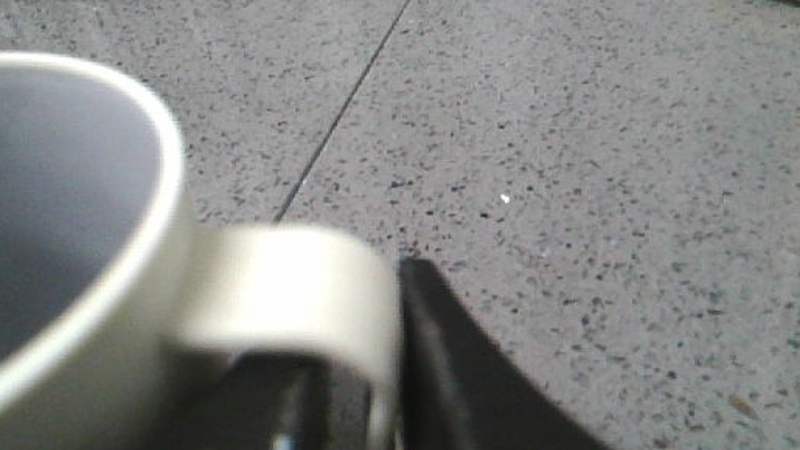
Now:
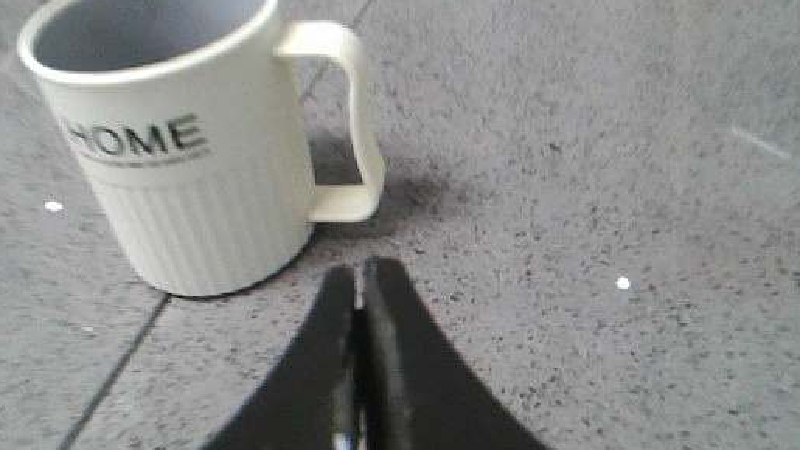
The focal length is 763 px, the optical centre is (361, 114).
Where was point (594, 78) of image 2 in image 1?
[773, 235]
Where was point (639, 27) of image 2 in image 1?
out of view
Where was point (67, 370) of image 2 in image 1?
out of view
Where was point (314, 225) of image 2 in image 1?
out of view
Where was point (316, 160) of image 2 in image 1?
hidden
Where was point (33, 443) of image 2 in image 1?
out of view
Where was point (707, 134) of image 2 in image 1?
out of view
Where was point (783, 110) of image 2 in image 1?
out of view
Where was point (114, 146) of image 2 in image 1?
out of view
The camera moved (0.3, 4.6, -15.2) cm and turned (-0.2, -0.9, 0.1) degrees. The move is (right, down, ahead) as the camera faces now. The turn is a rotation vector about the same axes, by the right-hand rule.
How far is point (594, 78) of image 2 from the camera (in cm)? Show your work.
In image 1: (773, 235)
Lens distortion: small
Without the rotation = (773, 235) rotated by (0.2, 0.9, -0.1) degrees = (789, 233)
Shift in x = 789 - 594 = 195 px
Pixels from centre = 789 - 361 = 428 px
Depth = (focal length * move right - pixels from centre * move ahead) / shift = (763 * 0.3 - 428 * (-15.2)) / 195 = (228.9 - (-6505.6)) / 195 = 6734.5 / 195 = 34.5 cm
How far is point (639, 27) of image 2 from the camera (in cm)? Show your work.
In image 1: out of view, so can't triangulate
Depth: about 37.7 cm
